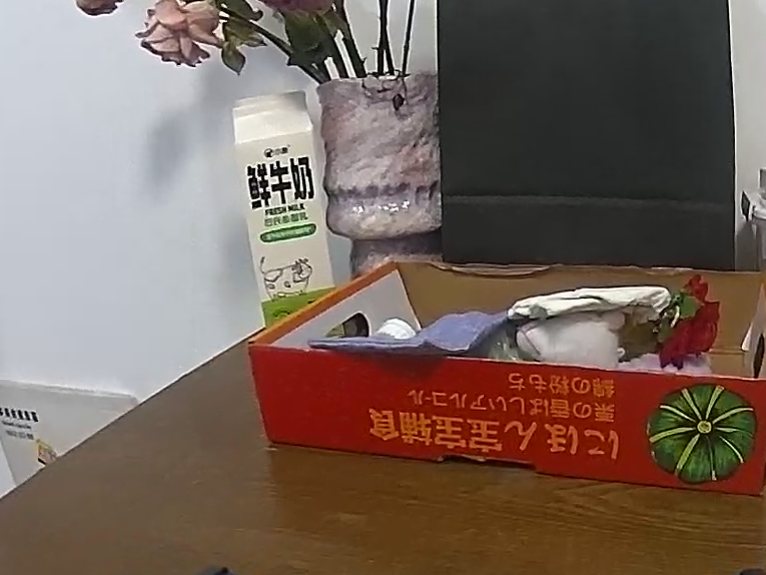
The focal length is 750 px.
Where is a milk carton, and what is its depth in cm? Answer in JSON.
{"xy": [275, 145], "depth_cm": 59.9}
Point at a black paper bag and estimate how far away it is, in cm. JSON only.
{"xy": [587, 91], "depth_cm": 54.7}
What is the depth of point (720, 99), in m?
0.505
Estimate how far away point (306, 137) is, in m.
0.605
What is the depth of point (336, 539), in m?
0.377
